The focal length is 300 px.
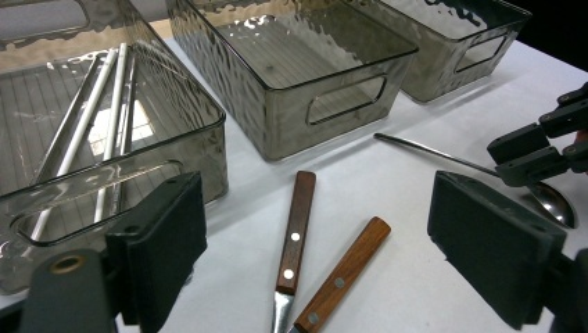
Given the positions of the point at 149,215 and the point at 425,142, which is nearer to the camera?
the point at 149,215

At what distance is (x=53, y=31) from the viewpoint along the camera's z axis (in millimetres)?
313

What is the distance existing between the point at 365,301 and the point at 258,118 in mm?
152

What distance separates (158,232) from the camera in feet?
0.219

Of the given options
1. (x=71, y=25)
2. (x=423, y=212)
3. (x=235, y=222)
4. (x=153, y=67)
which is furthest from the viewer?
(x=71, y=25)

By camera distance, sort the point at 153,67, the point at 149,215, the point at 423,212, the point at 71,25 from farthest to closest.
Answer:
the point at 71,25 → the point at 153,67 → the point at 423,212 → the point at 149,215

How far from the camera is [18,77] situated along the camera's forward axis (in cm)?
30.6

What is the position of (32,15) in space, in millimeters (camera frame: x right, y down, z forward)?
(-258, -149, 295)

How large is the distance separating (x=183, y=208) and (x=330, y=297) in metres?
0.135

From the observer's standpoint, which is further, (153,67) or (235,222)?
(153,67)

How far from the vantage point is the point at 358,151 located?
0.281 meters

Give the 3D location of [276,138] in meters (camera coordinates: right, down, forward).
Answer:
(-0.014, -0.023, 0.240)

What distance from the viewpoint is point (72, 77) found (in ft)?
1.025

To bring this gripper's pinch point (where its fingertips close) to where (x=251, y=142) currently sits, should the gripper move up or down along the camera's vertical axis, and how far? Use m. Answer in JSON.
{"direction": "up", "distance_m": 0.030}

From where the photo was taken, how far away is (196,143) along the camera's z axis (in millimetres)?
178

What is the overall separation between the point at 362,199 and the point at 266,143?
0.090 m

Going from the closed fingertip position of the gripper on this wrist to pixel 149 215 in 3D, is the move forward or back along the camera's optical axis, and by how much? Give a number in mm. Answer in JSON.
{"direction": "back", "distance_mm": 45}

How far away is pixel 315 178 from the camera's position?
244 mm

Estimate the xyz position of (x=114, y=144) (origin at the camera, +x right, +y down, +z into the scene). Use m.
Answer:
(-0.153, -0.019, 0.256)

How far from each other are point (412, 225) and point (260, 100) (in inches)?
5.95

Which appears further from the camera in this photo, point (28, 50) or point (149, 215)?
point (28, 50)

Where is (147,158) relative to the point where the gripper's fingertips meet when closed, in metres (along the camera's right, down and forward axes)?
(-0.089, -0.012, 0.050)

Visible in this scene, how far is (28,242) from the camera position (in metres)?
0.155

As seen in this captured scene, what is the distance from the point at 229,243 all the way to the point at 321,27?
283 mm

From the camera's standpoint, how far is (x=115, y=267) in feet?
0.208

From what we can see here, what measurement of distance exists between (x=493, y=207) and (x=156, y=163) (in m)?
0.159

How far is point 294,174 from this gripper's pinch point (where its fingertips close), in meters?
0.144
